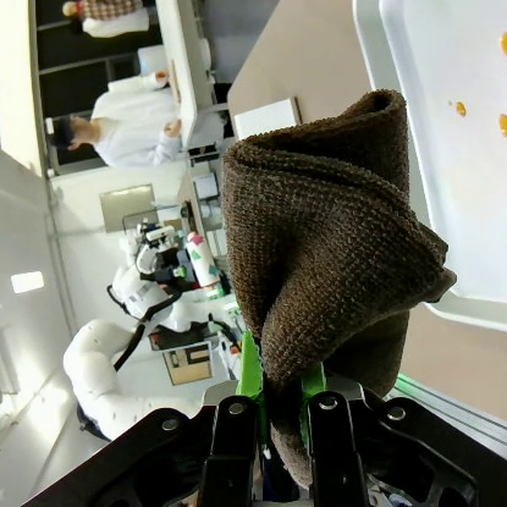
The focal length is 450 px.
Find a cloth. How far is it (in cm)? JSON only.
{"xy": [334, 259], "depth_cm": 11.1}
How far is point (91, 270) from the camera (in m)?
5.762
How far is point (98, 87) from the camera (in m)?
5.725
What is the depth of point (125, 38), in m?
5.724
